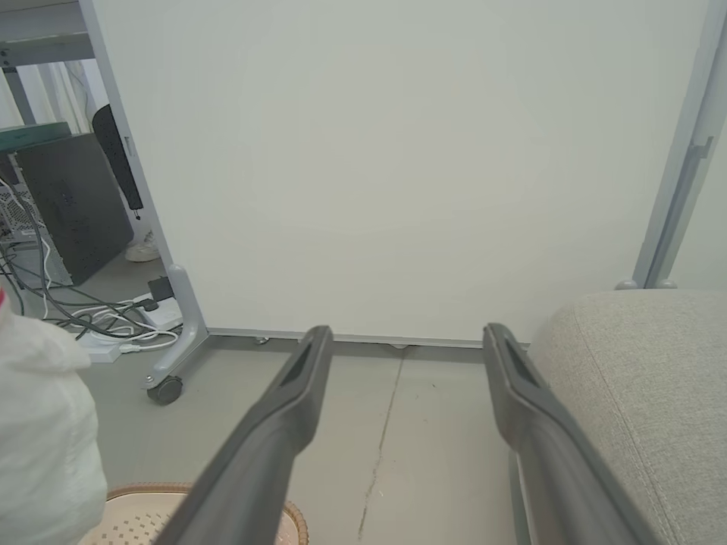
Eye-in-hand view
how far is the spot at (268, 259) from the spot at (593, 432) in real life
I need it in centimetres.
66.2
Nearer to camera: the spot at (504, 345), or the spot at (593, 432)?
spot at (504, 345)
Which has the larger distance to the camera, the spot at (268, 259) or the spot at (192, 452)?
spot at (268, 259)
